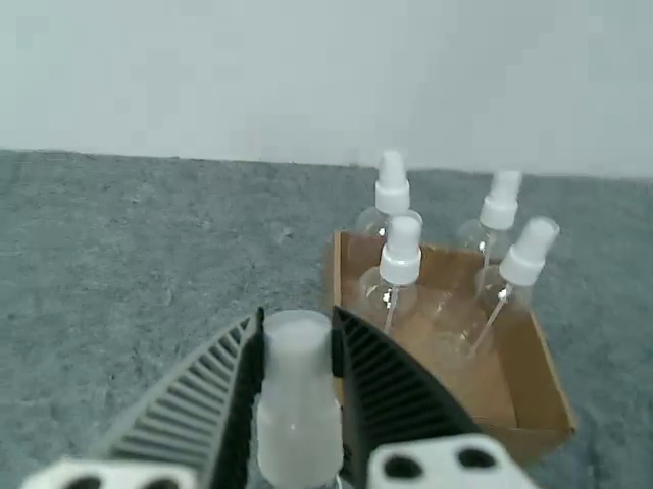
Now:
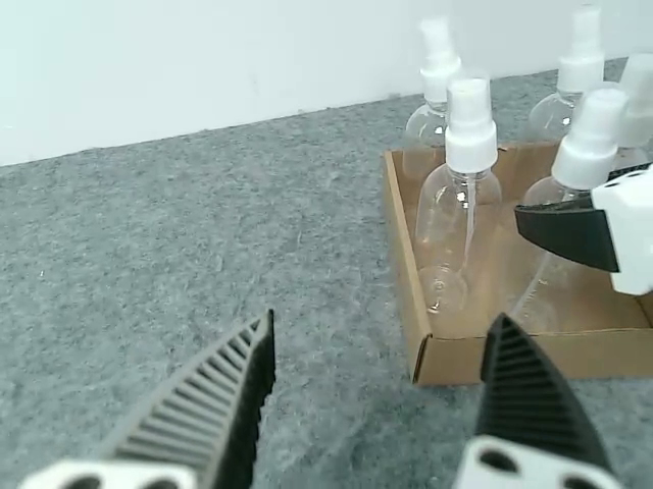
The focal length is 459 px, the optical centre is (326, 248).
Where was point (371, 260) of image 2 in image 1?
hidden
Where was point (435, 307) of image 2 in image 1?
hidden
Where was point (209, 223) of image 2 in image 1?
[165, 255]
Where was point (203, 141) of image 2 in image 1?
[172, 168]
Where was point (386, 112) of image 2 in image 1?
[343, 179]
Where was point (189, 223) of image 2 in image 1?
[146, 252]
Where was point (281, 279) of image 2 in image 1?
[223, 324]
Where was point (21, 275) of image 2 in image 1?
out of view
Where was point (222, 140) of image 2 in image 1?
[191, 172]
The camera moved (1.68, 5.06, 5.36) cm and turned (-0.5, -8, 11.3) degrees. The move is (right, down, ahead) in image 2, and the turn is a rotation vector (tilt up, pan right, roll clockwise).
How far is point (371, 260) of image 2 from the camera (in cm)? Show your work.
Same point in image 1: hidden, so can't triangulate
Depth ≈ 37.3 cm
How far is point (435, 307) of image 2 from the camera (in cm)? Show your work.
Same point in image 1: hidden, so can't triangulate
Depth ≈ 32.5 cm
